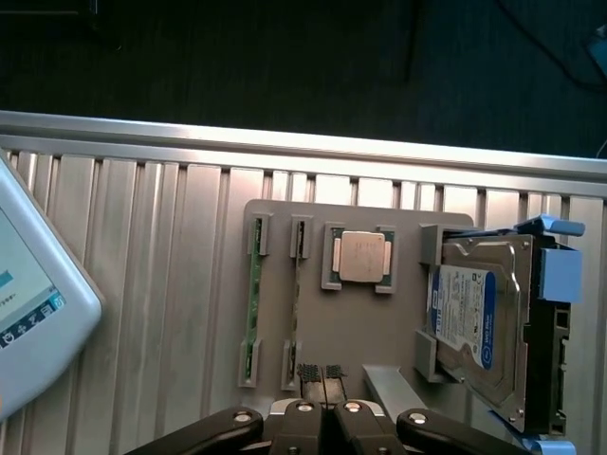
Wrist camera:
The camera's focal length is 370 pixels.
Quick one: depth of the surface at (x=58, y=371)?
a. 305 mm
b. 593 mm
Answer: a
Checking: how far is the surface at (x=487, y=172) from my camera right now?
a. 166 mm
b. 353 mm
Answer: b
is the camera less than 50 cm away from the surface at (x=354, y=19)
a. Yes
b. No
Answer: b
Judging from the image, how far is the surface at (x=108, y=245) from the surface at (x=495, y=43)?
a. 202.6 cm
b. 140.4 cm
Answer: b
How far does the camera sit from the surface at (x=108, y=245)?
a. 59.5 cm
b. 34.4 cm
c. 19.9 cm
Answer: b
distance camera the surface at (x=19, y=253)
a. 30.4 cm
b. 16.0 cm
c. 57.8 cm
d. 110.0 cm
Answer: a
